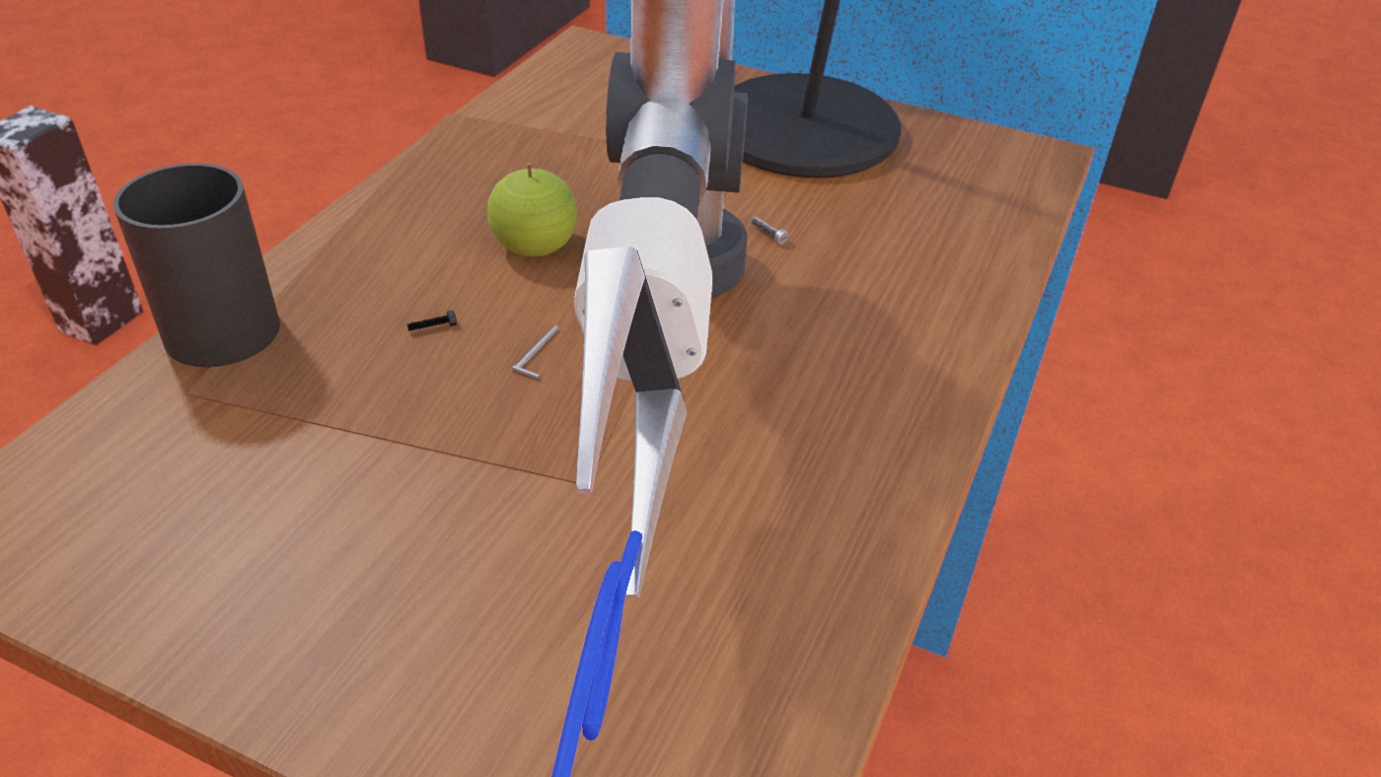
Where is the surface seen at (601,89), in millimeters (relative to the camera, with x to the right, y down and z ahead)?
(-82, -276, 1016)

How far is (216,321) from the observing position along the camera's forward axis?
2.253 ft

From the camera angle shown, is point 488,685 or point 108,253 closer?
point 488,685

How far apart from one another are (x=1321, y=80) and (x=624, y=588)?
3.34 metres

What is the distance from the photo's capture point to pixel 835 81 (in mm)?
1005

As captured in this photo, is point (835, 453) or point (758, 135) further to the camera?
point (758, 135)

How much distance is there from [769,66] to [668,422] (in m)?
0.71

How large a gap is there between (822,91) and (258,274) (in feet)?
1.72

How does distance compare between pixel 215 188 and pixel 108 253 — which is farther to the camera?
pixel 108 253

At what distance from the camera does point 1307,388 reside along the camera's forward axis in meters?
2.10

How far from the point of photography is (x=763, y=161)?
907 mm

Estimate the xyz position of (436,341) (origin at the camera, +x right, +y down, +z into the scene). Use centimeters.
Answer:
(-16.9, -3.1, 73.4)

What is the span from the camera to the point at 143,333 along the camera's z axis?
2098 millimetres

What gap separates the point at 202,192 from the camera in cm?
70.2

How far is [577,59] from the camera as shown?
1.06 meters

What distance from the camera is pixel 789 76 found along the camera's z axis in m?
1.01

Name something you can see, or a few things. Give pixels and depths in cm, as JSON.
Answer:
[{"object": "bolt", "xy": [434, 321], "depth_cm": 74.0}]

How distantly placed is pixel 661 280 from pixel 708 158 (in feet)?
0.48
